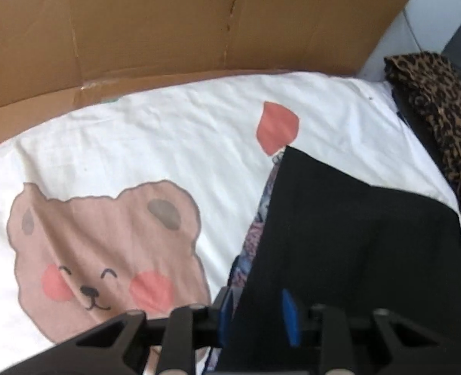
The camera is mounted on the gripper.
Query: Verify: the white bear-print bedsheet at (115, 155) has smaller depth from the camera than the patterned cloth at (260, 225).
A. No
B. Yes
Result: A
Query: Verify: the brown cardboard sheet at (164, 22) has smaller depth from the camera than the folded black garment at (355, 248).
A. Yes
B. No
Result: B
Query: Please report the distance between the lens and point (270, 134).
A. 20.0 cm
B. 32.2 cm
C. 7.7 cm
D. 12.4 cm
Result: B
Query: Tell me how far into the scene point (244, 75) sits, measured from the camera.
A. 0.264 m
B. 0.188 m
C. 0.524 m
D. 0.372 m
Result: D
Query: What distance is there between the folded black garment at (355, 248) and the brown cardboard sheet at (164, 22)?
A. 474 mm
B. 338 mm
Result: B
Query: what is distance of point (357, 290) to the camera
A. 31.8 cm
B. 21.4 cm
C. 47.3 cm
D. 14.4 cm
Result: B
